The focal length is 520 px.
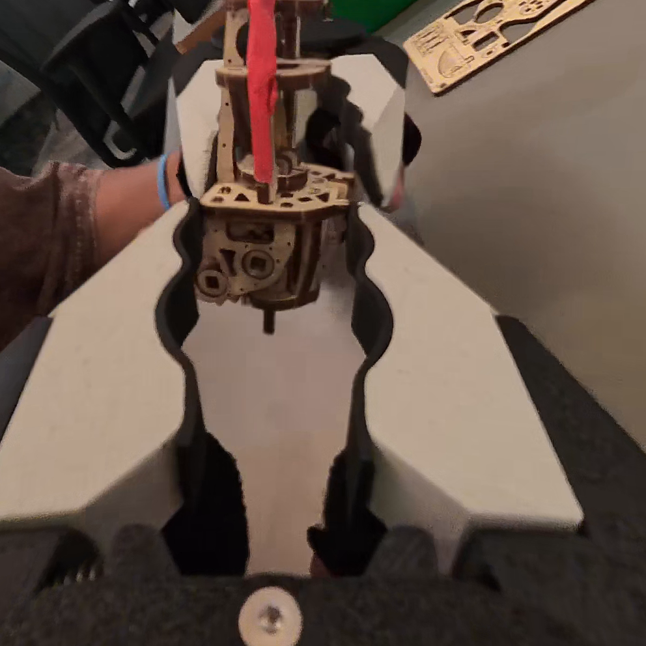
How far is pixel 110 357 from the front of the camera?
0.083 m

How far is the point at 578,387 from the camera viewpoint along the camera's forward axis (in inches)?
3.33

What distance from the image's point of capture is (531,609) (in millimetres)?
56

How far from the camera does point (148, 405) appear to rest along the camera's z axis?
3.02 inches

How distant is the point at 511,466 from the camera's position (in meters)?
0.073

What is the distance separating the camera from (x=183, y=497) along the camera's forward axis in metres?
0.077
